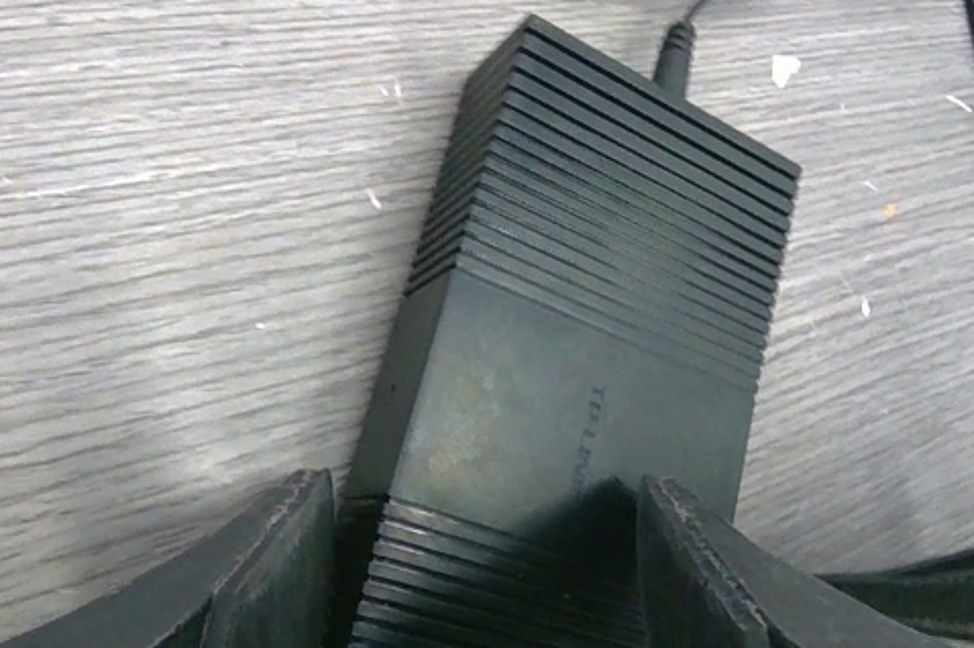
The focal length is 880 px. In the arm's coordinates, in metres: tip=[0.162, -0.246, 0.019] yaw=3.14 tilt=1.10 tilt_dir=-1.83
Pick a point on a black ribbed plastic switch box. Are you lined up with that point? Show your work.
Black ribbed plastic switch box: pixel (593, 312)
Going straight down, the gripper lands at: (484, 504)
Gap right in the picture ≈ 0.015 m
Gap up in the picture ≈ 0.032 m
Picture right, in the arm's axes = (cos(yaw), sin(yaw)) = (cos(3.14), sin(3.14)) = (-1.000, 0.002)
Picture up, in the arm's axes = (-sin(yaw), cos(yaw)) = (-0.002, -1.000)
Move = gap right * picture right + gap up * picture up = 0.015 * (-1.000, 0.002) + 0.032 * (-0.002, -1.000) = (-0.015, -0.032) m
Goal = tip + move = (0.162, -0.246) + (-0.015, -0.032) = (0.147, -0.278) m
Distance to move = sqrt((-0.015)^2 + (-0.032)^2) = 0.035 m
Lined up (within 0.02 m)? 0.035 >= 0.02, so no
